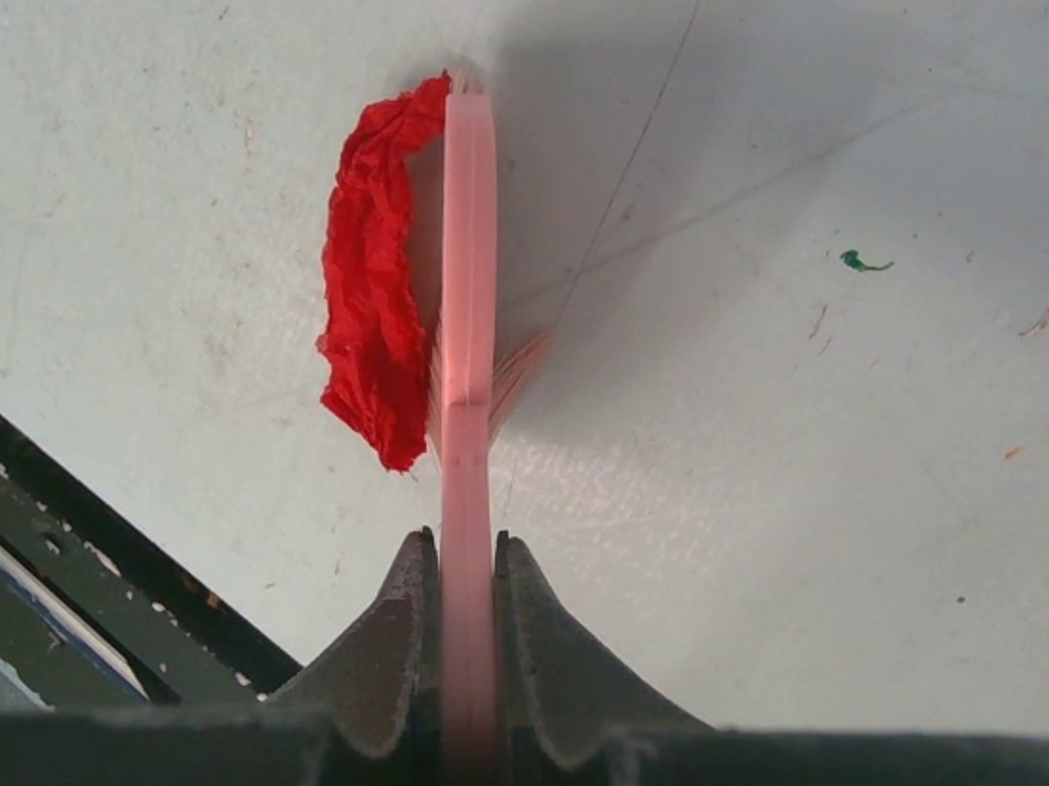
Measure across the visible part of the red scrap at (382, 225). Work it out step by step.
Actual size ≈ 10.4 cm
Edge pixels: (367, 440), (391, 100)
Apparent size = √((391 - 367)² + (440 - 100)²) = 341 px
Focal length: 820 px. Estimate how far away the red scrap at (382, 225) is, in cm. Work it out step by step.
Distance = focal length × actual size / apparent size = 820 × 10.4 / 341 = 25.0 cm
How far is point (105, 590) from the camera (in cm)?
39.7
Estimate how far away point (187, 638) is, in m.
0.38
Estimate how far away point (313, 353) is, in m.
0.30
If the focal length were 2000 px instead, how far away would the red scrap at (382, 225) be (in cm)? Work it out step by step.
Distance = focal length × actual size / apparent size = 2000 × 10.4 / 341 = 61.0 cm
